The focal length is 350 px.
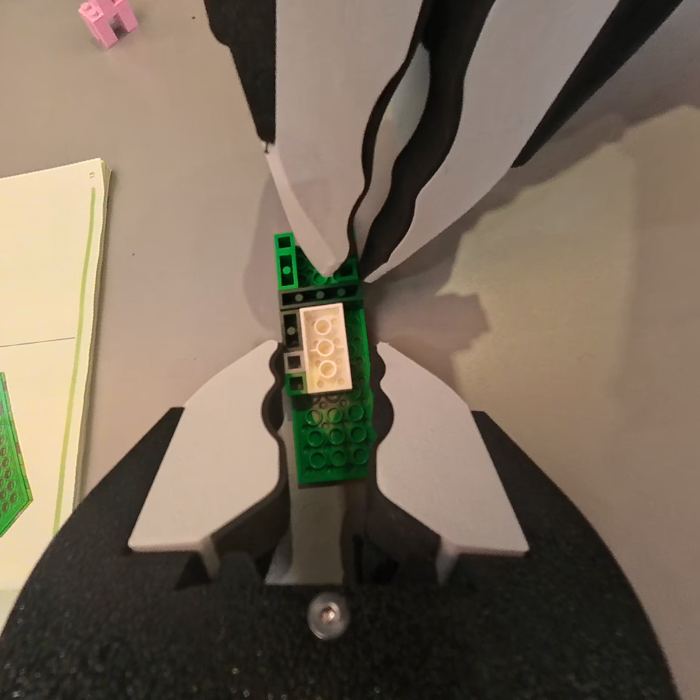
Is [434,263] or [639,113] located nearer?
[434,263]

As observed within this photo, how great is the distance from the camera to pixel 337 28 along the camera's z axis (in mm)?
68

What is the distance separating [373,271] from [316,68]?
6.3 cm

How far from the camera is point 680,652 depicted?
0.114 m

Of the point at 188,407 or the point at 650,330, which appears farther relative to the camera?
the point at 650,330

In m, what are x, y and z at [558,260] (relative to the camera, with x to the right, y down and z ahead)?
(0.089, -0.037, 0.161)

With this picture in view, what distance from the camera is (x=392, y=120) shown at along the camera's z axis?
0.187 meters

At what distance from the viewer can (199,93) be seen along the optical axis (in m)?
0.199

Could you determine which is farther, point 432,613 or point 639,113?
point 639,113

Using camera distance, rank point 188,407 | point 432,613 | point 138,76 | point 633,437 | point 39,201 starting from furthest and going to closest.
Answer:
point 138,76 > point 39,201 > point 633,437 > point 188,407 > point 432,613

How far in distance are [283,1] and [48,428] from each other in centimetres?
16.8

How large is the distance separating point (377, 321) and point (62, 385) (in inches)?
5.55

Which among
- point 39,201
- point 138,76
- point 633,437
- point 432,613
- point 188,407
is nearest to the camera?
point 432,613

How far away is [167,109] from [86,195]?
6.7 centimetres

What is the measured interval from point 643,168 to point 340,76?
168 millimetres

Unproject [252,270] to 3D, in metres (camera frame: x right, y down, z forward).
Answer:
(-0.046, -0.037, 0.163)

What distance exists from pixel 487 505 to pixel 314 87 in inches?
3.59

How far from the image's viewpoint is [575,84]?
8.5 centimetres

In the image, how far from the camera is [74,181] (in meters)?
0.179

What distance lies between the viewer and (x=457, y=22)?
76 mm

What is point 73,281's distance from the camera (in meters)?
0.161

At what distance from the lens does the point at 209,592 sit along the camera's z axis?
0.160ft

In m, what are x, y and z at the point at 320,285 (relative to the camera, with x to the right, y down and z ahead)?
(-0.012, -0.024, 0.137)
